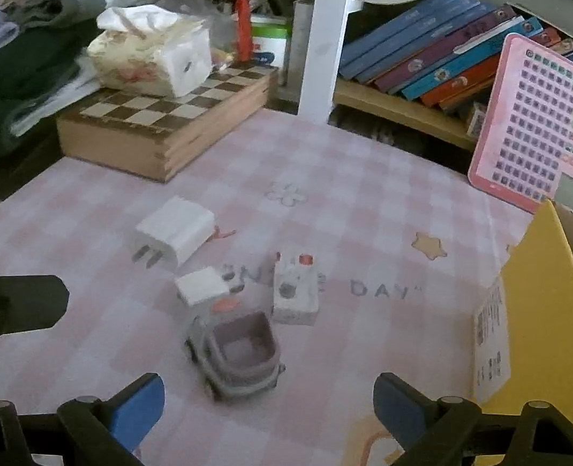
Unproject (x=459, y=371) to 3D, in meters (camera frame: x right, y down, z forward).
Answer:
(0.124, 0.094, 0.252)

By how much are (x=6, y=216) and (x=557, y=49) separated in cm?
68.6

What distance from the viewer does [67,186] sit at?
0.350 m

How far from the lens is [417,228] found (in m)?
0.373

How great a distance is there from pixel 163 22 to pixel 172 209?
0.249 metres

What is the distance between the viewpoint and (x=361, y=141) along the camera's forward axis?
1.653 feet

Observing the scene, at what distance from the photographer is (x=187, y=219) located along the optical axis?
0.292 meters

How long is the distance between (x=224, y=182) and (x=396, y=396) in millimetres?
302

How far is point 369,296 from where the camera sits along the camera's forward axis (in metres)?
0.295

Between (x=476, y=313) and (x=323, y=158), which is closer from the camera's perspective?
(x=476, y=313)

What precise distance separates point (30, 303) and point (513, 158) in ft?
1.682

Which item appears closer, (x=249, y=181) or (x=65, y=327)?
(x=65, y=327)

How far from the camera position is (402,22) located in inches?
19.40

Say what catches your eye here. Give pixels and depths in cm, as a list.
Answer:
- small white cube (201, 287): 24.4 cm
- wooden chessboard box (167, 128): 35.3 cm
- worktop (76, 227): 30.7 cm
- white charger plug (174, 233): 27.8 cm
- yellow cardboard box (542, 313): 18.5 cm
- toy truck (234, 356): 20.5 cm

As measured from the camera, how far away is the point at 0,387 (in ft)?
0.616

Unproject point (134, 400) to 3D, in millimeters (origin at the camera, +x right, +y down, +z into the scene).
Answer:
(-43, 47, 100)

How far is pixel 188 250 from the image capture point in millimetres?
285

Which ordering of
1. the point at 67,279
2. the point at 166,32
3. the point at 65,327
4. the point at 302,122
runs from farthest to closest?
the point at 302,122, the point at 166,32, the point at 67,279, the point at 65,327
